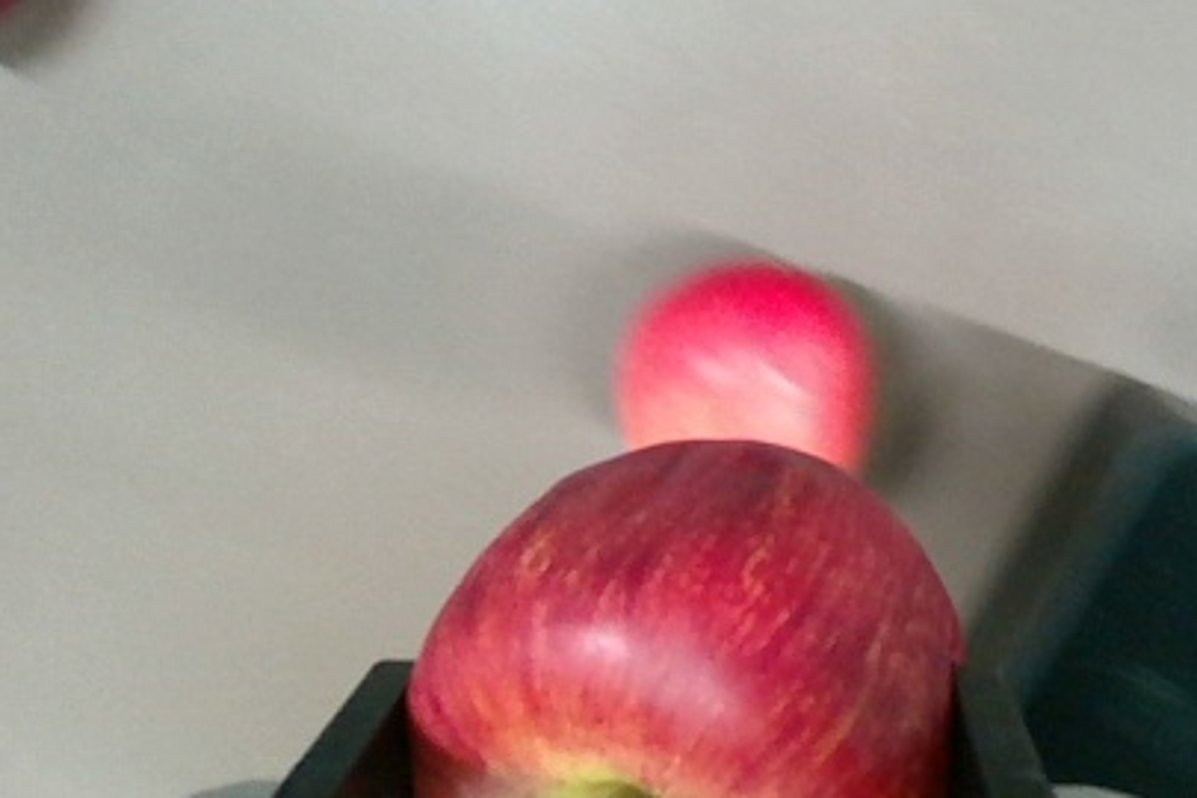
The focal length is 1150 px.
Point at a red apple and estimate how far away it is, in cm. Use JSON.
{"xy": [684, 704], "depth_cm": 12.1}
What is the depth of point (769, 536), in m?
0.132
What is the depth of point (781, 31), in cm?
36.6
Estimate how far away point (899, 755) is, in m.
0.125
